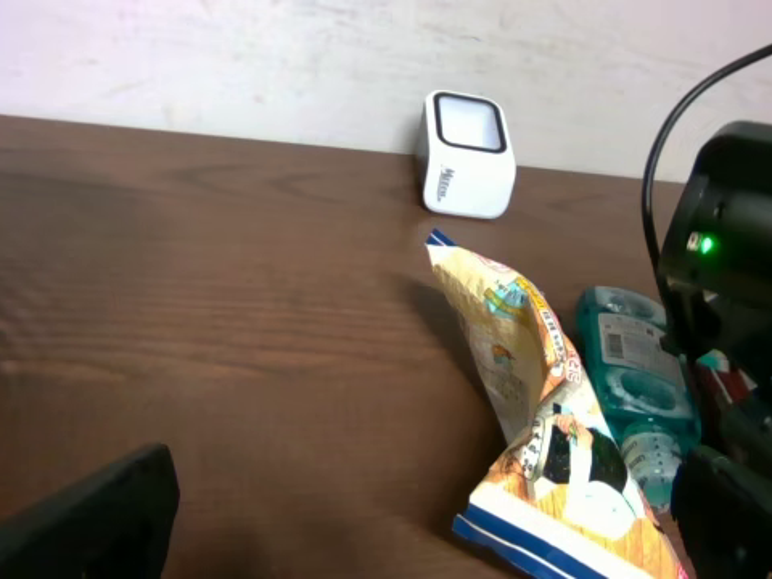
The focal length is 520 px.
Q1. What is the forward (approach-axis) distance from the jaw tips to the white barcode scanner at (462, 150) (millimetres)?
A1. Estimated 433 millimetres.

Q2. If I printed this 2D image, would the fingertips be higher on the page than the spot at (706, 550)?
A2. Yes.

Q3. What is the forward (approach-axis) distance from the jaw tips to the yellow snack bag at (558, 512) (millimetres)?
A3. Estimated 68 millimetres.

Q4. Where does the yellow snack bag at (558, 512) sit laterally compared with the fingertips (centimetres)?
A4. Around 5.2 centimetres to the right.

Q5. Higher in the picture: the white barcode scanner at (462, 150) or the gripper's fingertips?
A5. In the picture, the white barcode scanner at (462, 150) appears higher than the gripper's fingertips.

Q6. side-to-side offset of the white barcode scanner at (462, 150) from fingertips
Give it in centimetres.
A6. Roughly 3.8 centimetres to the right for the white barcode scanner at (462, 150).

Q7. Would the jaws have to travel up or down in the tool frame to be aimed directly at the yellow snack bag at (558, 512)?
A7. For pointing at the yellow snack bag at (558, 512), the required vertical shift in the gripper frame is down.

